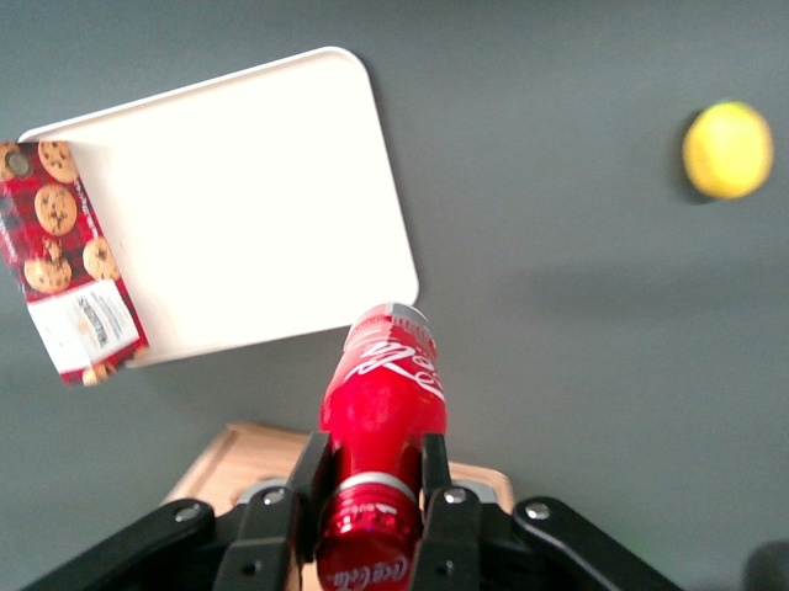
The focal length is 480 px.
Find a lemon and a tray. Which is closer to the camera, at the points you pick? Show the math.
Lemon: at (727, 147), depth ≈ 39.4 cm
Tray: at (242, 191), depth ≈ 46.8 cm
Compare the depths: 39.4 < 46.8
Answer: lemon
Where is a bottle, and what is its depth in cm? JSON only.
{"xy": [385, 397], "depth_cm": 16.2}
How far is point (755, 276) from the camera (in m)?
0.47
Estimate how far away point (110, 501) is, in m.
0.61
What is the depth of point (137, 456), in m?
0.58
